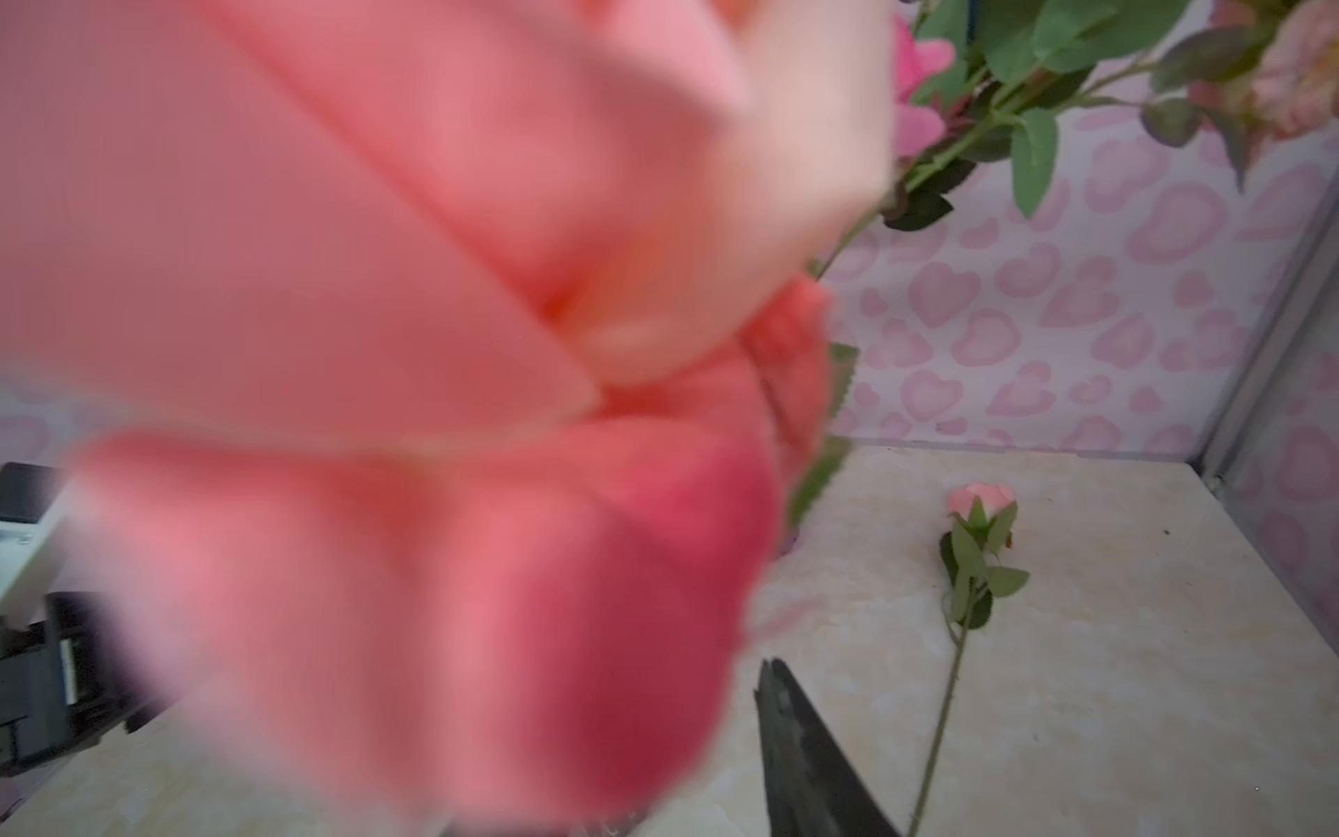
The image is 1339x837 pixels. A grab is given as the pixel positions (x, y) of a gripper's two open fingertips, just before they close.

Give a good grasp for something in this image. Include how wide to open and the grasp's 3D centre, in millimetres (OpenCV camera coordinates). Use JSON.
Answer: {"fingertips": [[929, 539], [1009, 564]], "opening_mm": 69, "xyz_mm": [305, 123, 472]}

